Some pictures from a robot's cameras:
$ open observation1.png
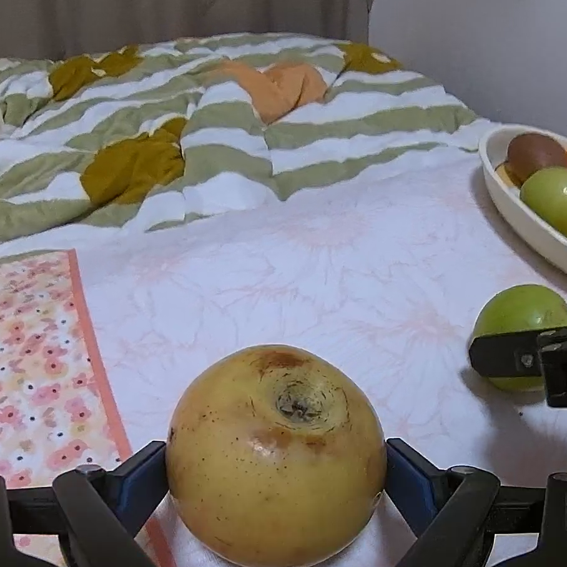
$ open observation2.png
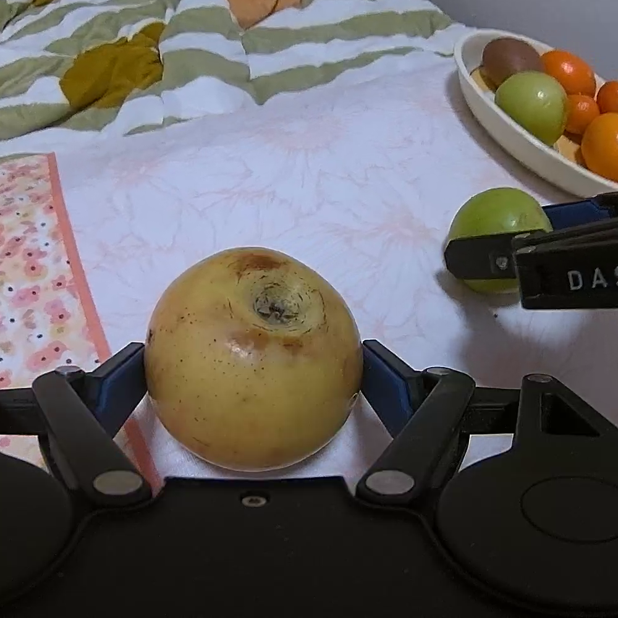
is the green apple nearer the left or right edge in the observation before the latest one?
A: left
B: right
B
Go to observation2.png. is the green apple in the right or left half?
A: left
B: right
B
